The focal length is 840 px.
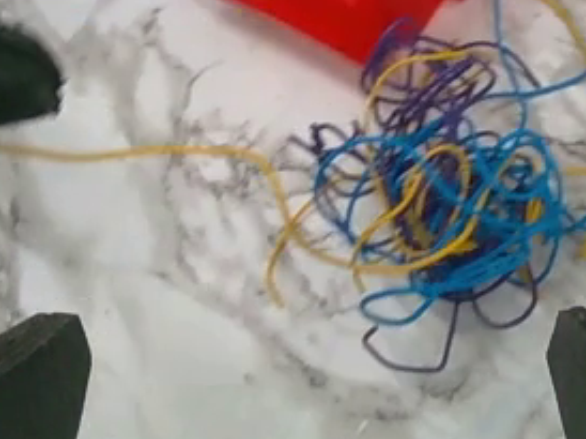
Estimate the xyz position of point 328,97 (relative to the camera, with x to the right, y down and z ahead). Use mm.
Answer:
(16, -53, 364)

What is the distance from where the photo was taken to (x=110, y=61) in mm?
431

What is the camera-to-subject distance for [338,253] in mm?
335

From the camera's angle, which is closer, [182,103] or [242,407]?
[242,407]

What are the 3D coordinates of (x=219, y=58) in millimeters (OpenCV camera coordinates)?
(-34, -76, 400)

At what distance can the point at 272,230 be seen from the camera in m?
0.352

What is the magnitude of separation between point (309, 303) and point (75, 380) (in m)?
0.193

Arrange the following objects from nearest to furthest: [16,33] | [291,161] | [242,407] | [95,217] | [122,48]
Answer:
[16,33], [242,407], [291,161], [95,217], [122,48]

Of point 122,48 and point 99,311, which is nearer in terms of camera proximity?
point 99,311

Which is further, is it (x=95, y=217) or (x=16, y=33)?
(x=95, y=217)

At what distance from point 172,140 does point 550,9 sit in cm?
17.8

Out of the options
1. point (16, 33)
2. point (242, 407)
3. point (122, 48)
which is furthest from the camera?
point (122, 48)

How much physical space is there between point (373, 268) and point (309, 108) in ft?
0.294

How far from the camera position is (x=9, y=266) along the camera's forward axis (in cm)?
41.0

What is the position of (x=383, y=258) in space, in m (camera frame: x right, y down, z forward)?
(0.035, 0.015, 0.323)

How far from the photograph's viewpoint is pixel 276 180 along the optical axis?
36.1cm

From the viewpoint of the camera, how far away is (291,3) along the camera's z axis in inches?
13.50

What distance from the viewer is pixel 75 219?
403mm

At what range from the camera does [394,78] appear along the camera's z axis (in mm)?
326

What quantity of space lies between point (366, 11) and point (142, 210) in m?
0.142

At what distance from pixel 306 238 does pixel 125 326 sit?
0.090 m

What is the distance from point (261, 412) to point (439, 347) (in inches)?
2.91

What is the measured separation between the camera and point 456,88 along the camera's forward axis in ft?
1.057
